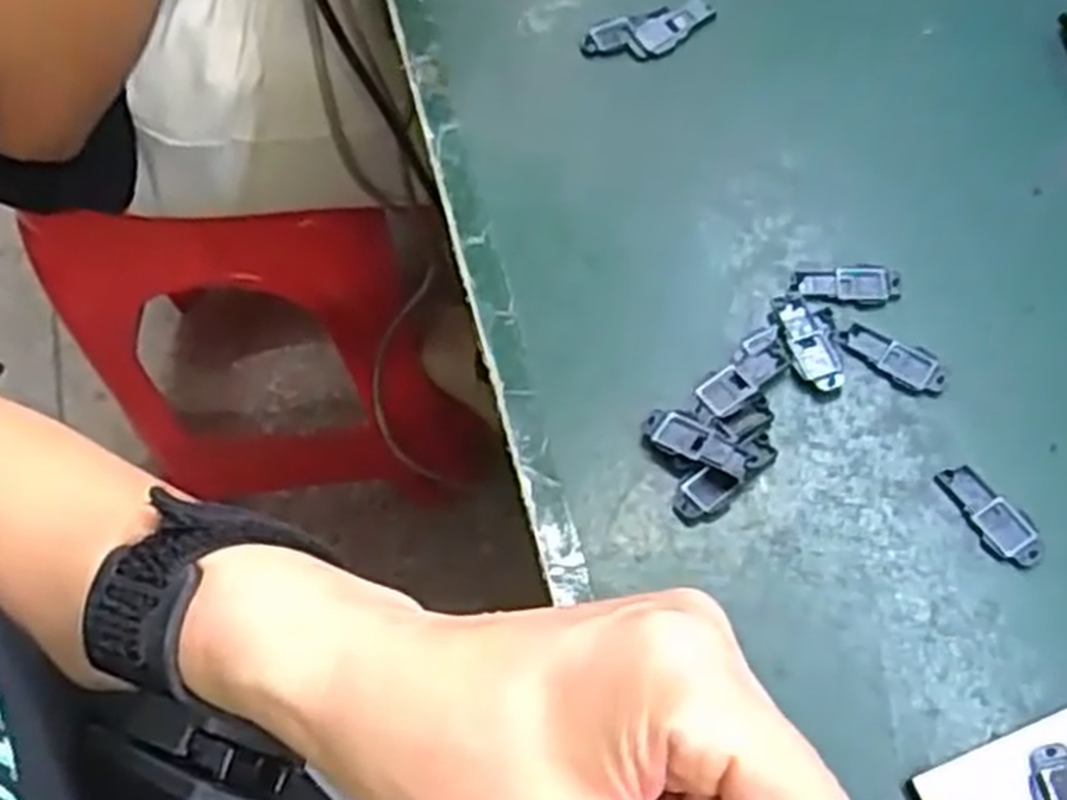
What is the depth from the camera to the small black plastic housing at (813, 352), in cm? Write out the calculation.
Opposite edges: (794, 300), (827, 394)
Actual span parallel to the image plane ≈ 3.5 cm
Apparent span = √((827 - 794)² + (394 - 300)²) = 100 px
Focal length ≈ 1010 px
Distance = focal length × actual span / apparent span = 1010 × 3.5 / 100 = 35.4 cm
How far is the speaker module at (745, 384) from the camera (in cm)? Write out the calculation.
Opposite edges: (705, 412), (780, 347)
Actual span parallel to the image plane ≈ 3.4 cm
Apparent span = √((780 - 705)² + (412 - 347)²) = 99 px
Distance = focal length × actual span / apparent span = 1010 × 3.4 / 99 = 34.7 cm
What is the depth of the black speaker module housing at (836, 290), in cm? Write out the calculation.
Opposite edges: (788, 287), (900, 287)
Actual span parallel to the image plane ≈ 4.0 cm
Apparent span = 900 - 788 = 112 px
Distance = focal length × actual span / apparent span = 1010 × 4.0 / 112 = 36.1 cm
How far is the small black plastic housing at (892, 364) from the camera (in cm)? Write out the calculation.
Opposite edges: (839, 336), (944, 385)
Actual span parallel to the image plane ≈ 4.0 cm
Apparent span = √((944 - 839)² + (385 - 336)²) = 116 px
Distance = focal length × actual span / apparent span = 1010 × 4.0 / 116 = 34.8 cm
